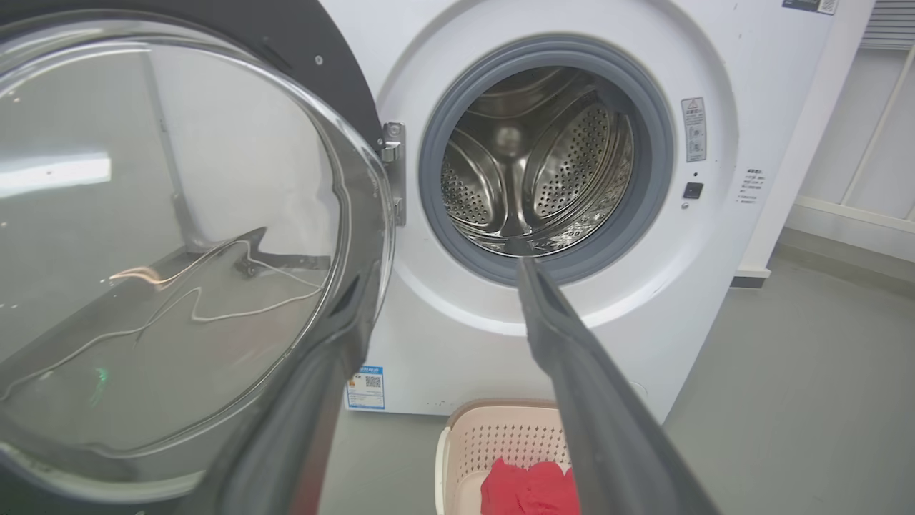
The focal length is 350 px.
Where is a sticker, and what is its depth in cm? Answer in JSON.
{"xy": [694, 104], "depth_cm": 43.4}
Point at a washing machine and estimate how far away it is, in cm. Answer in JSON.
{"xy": [477, 119], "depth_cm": 80.5}
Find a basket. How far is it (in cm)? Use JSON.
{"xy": [510, 430], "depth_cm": 58.1}
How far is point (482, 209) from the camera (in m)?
0.900
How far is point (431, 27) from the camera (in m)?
0.402
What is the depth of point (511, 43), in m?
0.417
